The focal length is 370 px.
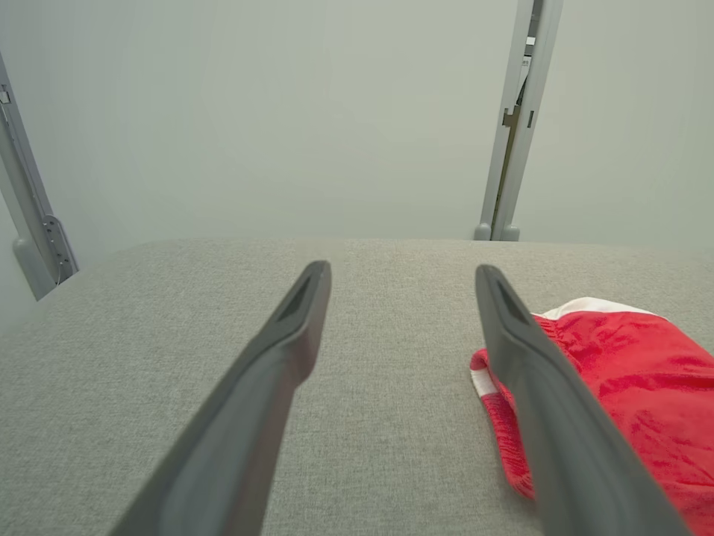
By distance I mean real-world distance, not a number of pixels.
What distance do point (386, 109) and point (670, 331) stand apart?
0.628 m

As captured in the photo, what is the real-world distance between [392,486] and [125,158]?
0.835 meters

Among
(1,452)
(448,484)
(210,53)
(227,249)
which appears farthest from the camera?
(210,53)

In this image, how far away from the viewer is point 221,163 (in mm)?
784

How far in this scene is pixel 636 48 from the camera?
25.41 inches

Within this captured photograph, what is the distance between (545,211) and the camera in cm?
82.5

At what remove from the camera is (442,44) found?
0.665m

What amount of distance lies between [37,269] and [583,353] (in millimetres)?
933

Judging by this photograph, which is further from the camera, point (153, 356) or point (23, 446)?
point (153, 356)

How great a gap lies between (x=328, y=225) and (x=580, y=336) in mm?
656

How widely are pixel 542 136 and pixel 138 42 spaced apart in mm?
810

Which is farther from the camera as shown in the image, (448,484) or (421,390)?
(421,390)

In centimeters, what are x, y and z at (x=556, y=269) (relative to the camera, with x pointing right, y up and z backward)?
(23.3, -0.1, -40.5)

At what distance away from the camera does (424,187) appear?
80.7 centimetres

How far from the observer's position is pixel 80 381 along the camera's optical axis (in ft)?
0.898

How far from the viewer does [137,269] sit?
1.348 ft

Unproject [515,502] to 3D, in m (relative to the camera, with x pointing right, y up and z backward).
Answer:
(0.087, -0.129, -0.194)

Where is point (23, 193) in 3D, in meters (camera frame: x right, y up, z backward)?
(-0.679, 0.152, -0.774)

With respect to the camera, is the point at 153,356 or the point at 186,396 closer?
the point at 186,396

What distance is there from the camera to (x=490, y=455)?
215mm

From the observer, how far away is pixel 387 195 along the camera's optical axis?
0.817 metres

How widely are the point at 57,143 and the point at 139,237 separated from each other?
23.7 cm

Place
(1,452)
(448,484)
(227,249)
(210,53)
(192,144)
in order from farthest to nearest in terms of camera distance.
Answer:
(192,144)
(210,53)
(227,249)
(1,452)
(448,484)
